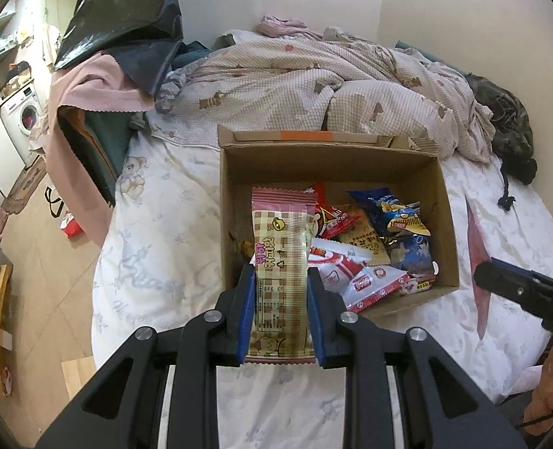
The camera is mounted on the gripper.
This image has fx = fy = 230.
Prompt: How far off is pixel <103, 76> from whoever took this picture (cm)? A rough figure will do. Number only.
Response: 31

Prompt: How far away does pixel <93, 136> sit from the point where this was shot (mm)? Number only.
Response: 329

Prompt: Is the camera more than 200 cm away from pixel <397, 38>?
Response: No

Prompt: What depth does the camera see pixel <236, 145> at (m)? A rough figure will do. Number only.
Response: 0.22

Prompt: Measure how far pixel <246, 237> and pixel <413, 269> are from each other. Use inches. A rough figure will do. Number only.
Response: 9

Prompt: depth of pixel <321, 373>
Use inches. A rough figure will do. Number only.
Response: 9

